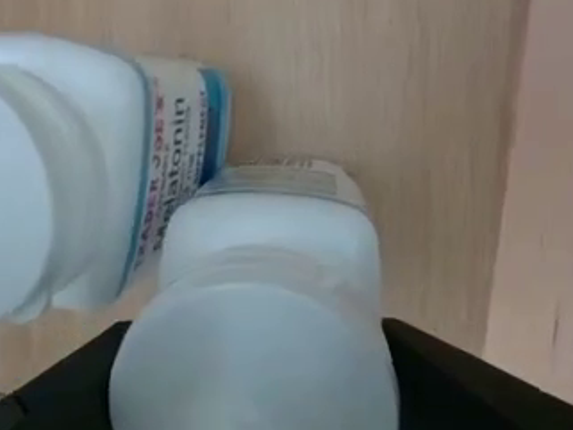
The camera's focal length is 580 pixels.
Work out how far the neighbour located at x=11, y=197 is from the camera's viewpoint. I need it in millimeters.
approximately 79 millimeters
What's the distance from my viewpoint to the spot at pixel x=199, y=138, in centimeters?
approximately 12.7 centimeters
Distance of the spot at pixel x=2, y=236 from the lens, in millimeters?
approximately 81 millimeters
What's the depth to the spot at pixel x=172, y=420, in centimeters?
approximately 7.5 centimeters
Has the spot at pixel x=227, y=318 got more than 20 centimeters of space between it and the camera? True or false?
false
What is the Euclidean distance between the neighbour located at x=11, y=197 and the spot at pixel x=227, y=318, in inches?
approximately 1.4 inches
